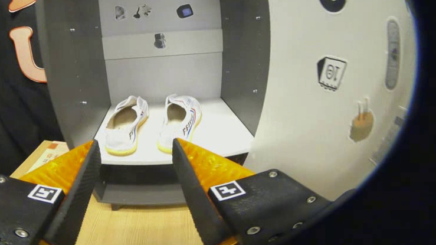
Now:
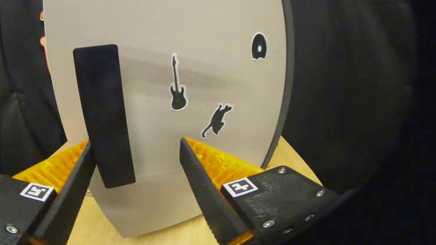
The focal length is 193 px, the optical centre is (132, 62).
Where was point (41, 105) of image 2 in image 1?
[14, 103]
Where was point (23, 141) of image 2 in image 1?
[0, 141]
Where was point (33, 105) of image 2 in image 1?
[6, 103]
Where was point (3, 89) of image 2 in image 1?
out of view
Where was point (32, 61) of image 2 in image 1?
[3, 55]
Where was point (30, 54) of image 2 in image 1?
[1, 48]
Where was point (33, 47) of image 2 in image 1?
[3, 41]
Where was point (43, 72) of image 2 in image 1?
[13, 68]
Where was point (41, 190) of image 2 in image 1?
on the gripper
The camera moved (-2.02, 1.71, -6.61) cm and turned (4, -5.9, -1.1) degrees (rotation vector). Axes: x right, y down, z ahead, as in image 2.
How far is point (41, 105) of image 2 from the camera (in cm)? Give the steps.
Match in image 1: (14, 103)
Lens distortion: too large to triangulate
Depth by eye ≈ 86.1 cm
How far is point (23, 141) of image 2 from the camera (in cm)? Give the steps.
Match in image 1: (0, 141)
Lens distortion: too large to triangulate
Depth by eye ≈ 82.1 cm
